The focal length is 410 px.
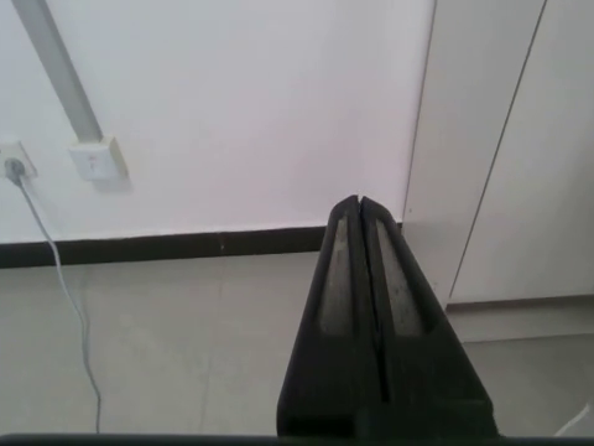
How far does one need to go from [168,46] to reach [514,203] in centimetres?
43.0

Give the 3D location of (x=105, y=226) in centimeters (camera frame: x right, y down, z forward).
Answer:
(-30.1, 0.5, 65.4)

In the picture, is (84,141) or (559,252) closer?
(559,252)

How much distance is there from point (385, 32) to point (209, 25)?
209 millimetres

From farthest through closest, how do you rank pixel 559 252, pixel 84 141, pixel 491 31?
pixel 84 141 > pixel 559 252 > pixel 491 31

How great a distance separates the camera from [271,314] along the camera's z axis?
62.8 cm

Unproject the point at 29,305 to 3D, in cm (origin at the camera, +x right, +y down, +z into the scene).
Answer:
(-42.1, 13.0, 65.7)

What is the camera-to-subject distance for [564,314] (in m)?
0.599

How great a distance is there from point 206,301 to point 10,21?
0.429 meters

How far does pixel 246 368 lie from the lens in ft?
1.877

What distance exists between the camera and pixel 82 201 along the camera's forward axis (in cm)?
62.5

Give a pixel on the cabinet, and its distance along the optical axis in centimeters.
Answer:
(526, 161), 35.9 centimeters

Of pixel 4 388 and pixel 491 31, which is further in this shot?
pixel 4 388

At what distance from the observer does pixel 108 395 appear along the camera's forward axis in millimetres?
556

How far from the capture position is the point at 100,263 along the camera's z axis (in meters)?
0.699

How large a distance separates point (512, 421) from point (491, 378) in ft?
0.198

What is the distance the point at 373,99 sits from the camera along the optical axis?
0.537m

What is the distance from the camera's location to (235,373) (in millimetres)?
567
